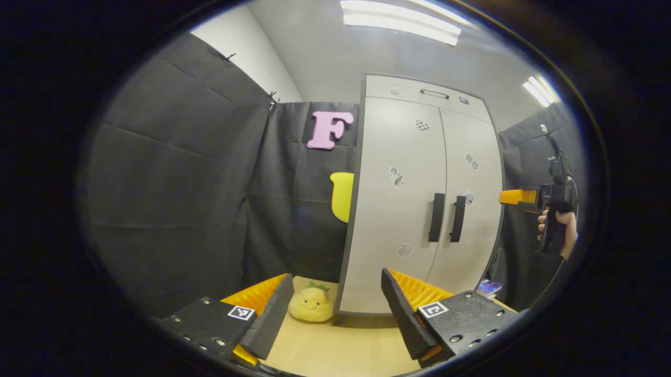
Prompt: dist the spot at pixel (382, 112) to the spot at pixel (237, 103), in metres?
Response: roughly 0.876 m

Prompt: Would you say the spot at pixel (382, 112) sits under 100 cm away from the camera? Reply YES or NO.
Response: YES.

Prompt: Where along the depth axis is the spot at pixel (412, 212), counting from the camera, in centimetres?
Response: Maybe 43.3 cm.

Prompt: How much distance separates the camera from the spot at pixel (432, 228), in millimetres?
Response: Somewhere near 385 mm.

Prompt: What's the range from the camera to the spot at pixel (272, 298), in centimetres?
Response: Around 9.4 cm.

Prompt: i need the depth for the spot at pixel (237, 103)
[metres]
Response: It's about 0.781 m away.

